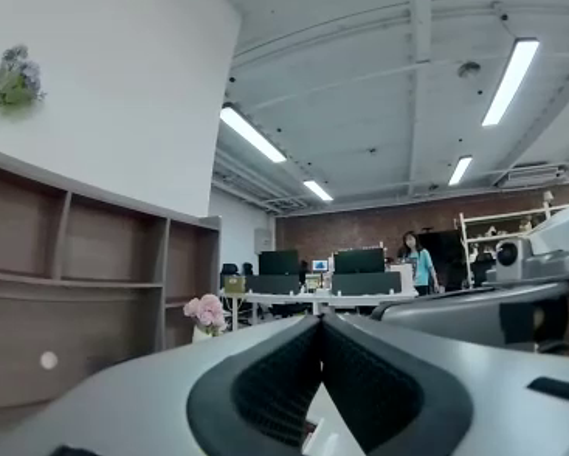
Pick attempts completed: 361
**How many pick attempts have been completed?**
361 pick attempts have been completed.

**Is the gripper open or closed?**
Closed or nearly closed at the tips

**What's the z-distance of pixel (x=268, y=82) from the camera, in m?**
roughly 2.11 m

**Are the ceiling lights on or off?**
The ceiling lights are on.

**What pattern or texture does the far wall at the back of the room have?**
Reddish-brown brick

